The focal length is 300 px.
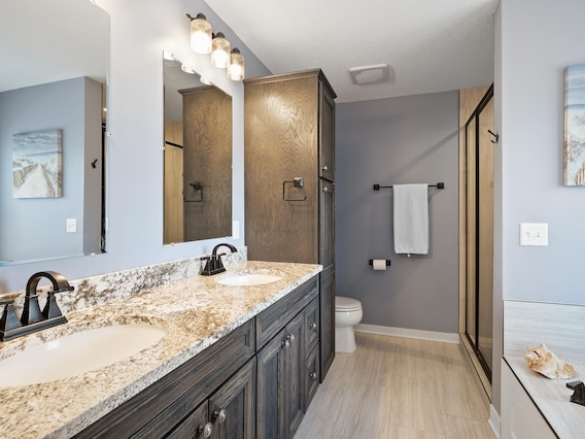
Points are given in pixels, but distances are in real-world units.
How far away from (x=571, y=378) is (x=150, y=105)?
228 cm

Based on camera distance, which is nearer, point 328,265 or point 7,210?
point 7,210

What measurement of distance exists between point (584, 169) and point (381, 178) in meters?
1.75

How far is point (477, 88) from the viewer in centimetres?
287

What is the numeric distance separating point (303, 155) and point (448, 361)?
2.15m

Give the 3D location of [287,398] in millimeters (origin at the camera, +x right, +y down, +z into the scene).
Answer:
(-21, 886, 1500)

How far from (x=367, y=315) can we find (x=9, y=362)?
2942 mm

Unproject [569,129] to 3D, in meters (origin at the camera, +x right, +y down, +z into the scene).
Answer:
(1.42, -0.46, 1.52)

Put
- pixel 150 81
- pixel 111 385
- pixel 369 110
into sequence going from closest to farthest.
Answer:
pixel 111 385 → pixel 150 81 → pixel 369 110

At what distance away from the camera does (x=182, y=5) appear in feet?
5.33

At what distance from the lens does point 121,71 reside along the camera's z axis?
127cm

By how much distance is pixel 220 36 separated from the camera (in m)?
1.76

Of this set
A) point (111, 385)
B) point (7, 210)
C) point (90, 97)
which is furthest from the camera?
point (90, 97)

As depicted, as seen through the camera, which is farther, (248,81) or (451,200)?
(451,200)

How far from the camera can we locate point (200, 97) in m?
1.79

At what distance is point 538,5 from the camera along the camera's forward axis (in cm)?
159

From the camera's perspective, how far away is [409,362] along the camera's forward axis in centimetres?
256

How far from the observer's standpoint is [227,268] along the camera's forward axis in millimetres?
1923

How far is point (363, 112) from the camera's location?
10.6 ft

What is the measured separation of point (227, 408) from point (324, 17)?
2.15 meters

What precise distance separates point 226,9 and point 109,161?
1.28m

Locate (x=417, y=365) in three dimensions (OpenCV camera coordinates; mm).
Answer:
(1050, 1220, 2503)

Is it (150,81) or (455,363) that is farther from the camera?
(455,363)
